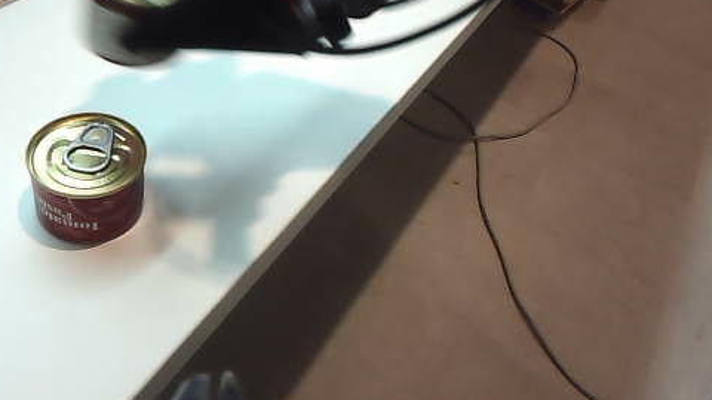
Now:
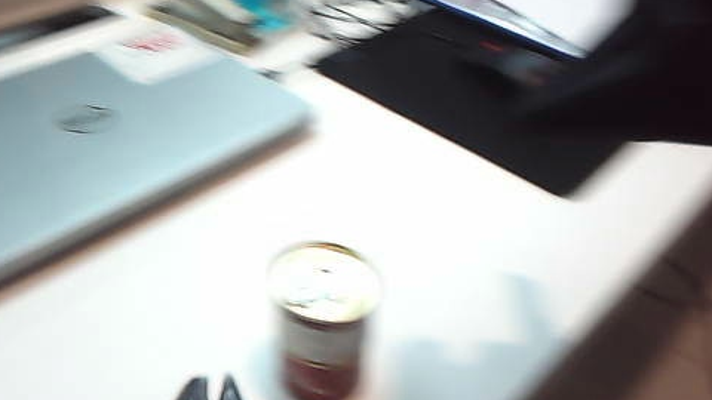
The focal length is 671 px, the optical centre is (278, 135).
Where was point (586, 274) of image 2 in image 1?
[366, 93]
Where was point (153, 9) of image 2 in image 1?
out of view
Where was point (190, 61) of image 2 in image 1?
out of view
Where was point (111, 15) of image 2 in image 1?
out of view
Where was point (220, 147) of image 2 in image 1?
out of view
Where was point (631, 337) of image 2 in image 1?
[412, 169]
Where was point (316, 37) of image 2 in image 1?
out of view
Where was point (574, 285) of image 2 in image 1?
[355, 104]
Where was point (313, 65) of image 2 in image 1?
out of view
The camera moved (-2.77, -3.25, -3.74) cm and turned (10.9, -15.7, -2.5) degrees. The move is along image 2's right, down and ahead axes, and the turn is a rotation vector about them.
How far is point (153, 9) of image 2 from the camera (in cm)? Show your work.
Match in image 1: out of view, so can't triangulate
Depth by eye ≈ 76.4 cm
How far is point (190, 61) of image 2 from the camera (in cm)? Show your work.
Match in image 1: out of view, so can't triangulate
Depth by eye ≈ 63.6 cm
